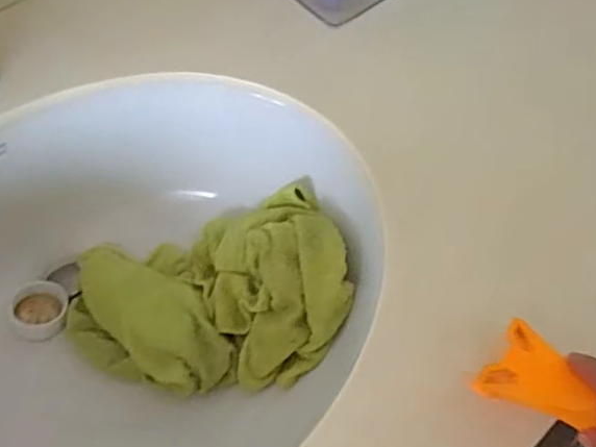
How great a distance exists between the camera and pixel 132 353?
1.798 feet

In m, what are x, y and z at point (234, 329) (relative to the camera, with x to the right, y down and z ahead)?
(-0.053, 0.088, 0.554)

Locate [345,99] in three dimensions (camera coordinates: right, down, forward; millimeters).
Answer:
(47, -122, 629)

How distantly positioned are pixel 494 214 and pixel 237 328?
24.3 centimetres

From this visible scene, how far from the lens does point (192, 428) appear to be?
521 mm

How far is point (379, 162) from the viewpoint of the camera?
60.0 centimetres

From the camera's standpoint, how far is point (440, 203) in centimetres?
56.9

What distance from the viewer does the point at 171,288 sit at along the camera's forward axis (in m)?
0.581

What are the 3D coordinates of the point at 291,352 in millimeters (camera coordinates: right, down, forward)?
(-5, 102, 527)

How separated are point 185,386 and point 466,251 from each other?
0.252 metres

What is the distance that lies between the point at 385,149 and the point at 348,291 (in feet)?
0.507

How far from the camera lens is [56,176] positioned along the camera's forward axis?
0.575m

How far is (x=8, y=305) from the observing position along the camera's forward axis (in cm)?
57.5

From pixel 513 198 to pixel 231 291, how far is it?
0.261 m

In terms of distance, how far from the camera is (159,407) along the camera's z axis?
0.531 m

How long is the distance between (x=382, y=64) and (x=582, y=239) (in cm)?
25.3

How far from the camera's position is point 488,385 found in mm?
379

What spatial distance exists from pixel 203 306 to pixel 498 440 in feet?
0.871
